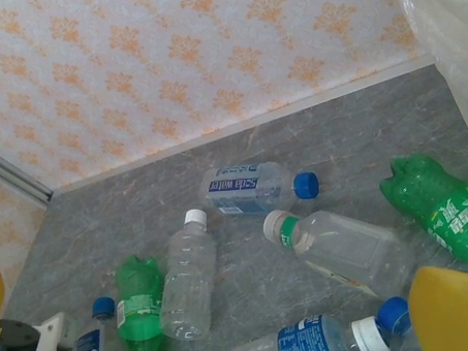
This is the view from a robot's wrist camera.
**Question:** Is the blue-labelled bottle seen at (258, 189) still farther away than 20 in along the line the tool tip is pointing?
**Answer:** Nope

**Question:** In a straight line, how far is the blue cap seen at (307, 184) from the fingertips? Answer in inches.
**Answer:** Approx. 16.1 in

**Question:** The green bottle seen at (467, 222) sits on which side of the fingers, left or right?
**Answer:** Right

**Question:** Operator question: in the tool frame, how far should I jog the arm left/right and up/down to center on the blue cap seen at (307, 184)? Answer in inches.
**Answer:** Right by 4.7 in, then down by 7.6 in

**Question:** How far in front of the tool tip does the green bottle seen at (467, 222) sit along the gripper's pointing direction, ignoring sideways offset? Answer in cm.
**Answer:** Approx. 20.4 cm

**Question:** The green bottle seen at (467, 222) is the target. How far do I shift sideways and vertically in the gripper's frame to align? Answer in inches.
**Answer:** Right by 8.7 in, then down by 5.6 in

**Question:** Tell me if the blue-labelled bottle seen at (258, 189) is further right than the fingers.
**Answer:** Yep

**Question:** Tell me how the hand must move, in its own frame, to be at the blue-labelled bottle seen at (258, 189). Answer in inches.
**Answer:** Right by 2.5 in, then down by 8.3 in, then forward by 14.0 in

